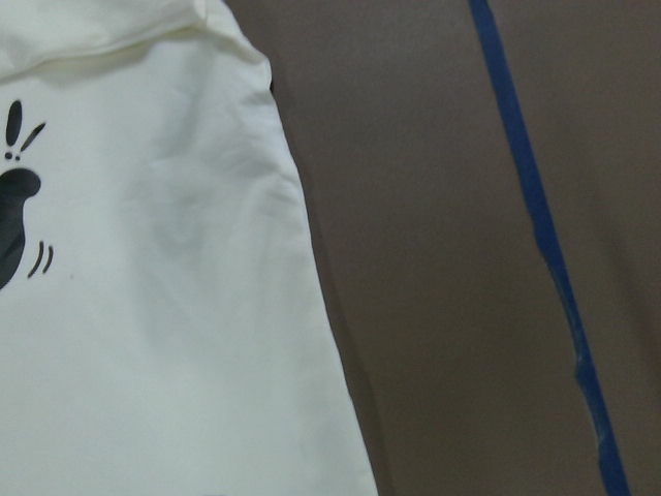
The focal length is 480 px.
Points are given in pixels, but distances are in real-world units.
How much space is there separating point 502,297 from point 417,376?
56mm

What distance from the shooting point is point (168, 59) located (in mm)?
262

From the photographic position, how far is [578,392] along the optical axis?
0.221m

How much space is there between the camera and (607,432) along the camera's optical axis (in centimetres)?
21.7

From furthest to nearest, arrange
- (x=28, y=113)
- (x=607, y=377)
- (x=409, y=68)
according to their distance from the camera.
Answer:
(x=28, y=113), (x=409, y=68), (x=607, y=377)

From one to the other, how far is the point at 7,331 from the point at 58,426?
6.0cm

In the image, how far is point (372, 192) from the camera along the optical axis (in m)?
0.243

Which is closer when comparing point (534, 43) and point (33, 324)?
point (534, 43)

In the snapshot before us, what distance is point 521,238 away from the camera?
0.229 m

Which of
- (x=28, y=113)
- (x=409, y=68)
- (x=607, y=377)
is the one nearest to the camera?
(x=607, y=377)

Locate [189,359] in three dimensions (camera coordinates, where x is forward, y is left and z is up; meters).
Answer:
(0.250, 0.075, -0.059)

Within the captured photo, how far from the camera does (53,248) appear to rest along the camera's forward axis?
26.4 centimetres

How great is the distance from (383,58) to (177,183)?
0.127m

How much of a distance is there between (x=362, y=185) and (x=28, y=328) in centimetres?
19.8

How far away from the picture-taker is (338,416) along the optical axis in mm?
235

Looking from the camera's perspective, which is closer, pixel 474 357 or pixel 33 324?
pixel 474 357

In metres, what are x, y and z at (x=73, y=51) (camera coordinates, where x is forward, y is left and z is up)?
(0.267, 0.145, 0.109)

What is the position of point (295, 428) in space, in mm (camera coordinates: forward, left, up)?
(238, 18, -90)

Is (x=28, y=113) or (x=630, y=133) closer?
(x=630, y=133)

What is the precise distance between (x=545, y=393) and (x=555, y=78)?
0.151 metres

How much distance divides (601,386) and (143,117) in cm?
26.8

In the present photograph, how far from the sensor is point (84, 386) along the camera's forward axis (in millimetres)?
254

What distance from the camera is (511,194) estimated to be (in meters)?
0.231
